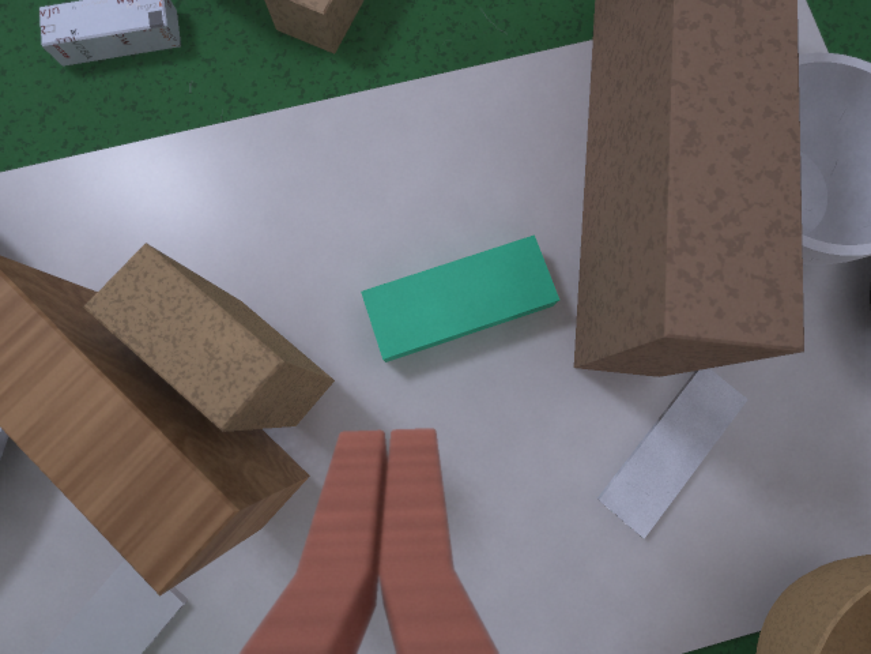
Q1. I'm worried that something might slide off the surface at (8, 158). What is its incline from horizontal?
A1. 0°

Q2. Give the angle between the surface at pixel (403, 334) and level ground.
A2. 0°

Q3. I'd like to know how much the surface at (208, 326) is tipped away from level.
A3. 0°

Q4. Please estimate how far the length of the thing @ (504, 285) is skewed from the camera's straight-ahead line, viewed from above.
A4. 68°

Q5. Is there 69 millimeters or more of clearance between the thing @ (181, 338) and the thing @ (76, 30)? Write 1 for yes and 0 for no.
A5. 1

